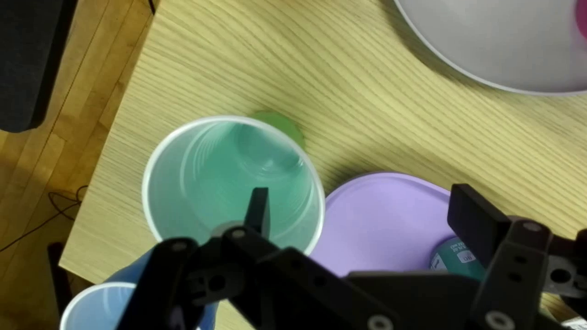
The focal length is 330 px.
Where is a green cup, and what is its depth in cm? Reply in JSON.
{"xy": [227, 155], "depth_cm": 25.7}
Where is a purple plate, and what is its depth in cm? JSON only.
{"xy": [386, 226], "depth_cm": 28.9}
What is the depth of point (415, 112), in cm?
26.1
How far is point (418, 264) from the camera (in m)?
0.30
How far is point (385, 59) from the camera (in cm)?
25.2
